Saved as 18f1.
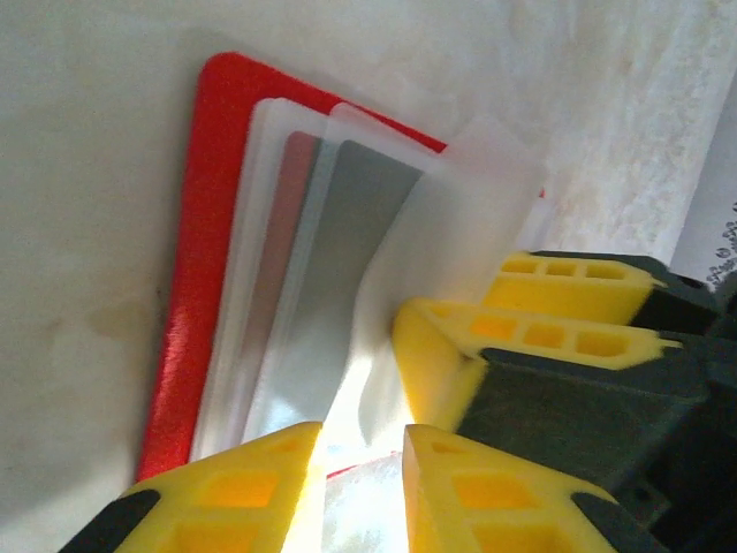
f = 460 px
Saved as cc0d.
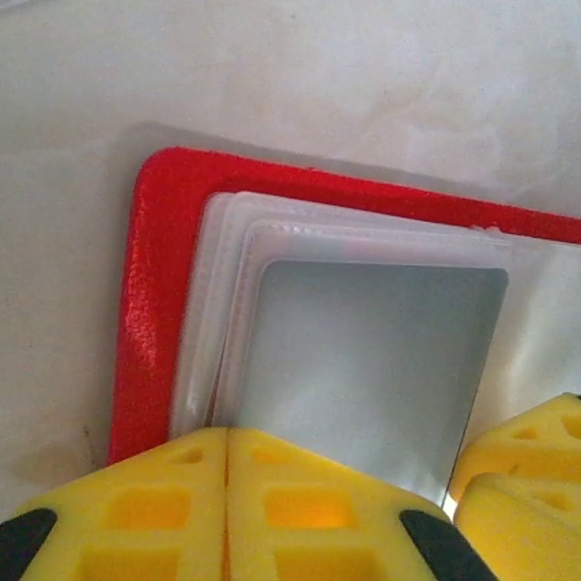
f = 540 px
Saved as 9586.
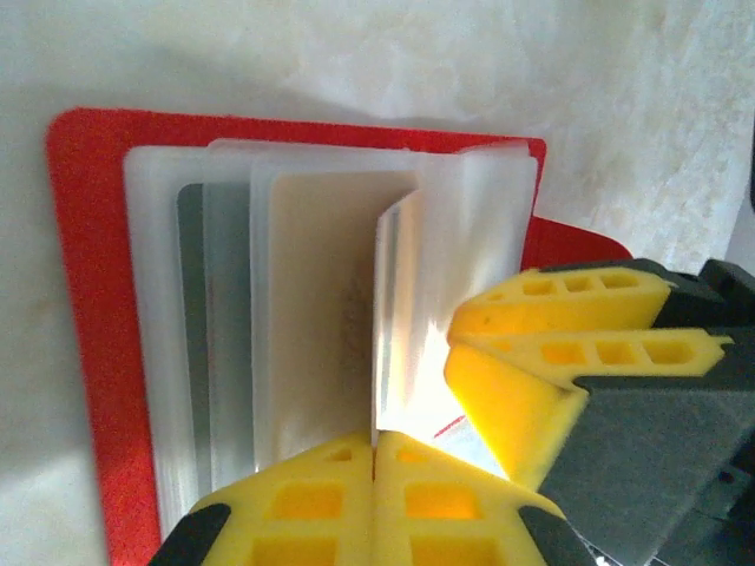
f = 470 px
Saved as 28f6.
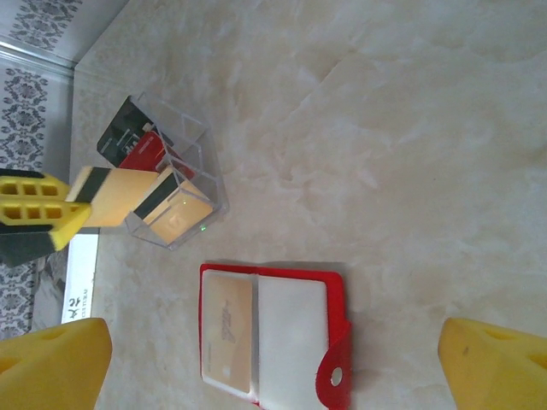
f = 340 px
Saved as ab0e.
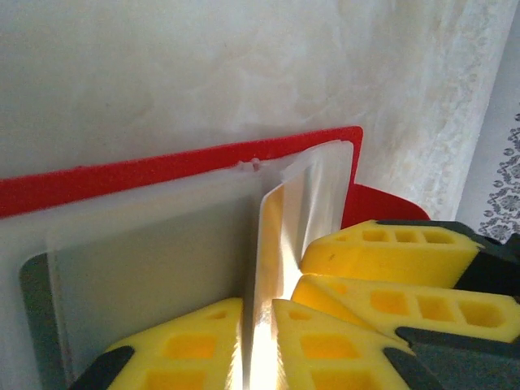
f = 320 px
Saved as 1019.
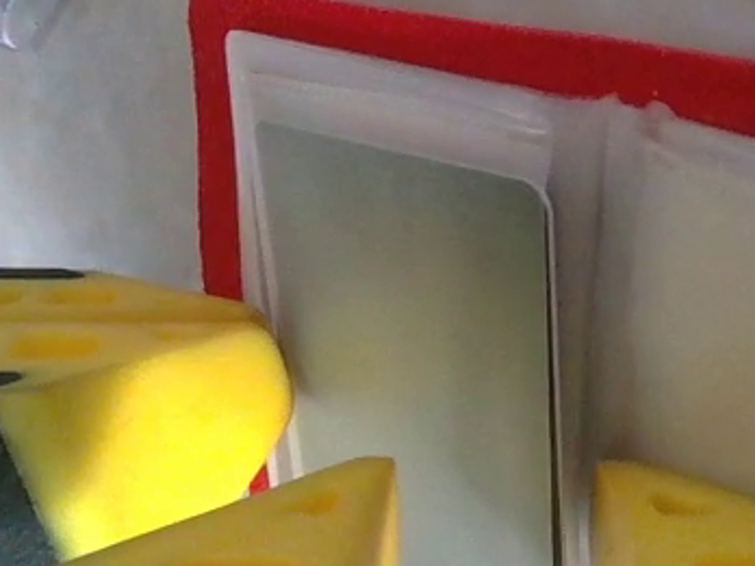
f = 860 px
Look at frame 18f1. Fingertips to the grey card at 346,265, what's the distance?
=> 4.2 cm
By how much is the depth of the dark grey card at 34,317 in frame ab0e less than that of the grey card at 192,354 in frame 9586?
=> 3.8 cm
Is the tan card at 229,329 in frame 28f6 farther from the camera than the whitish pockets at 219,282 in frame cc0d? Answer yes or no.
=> Yes
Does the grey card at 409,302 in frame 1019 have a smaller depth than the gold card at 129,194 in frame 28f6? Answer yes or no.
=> Yes
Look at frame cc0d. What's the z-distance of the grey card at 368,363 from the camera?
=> 10.5 cm
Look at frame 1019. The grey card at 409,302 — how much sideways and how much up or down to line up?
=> Left 1.1 cm, then up 1.1 cm
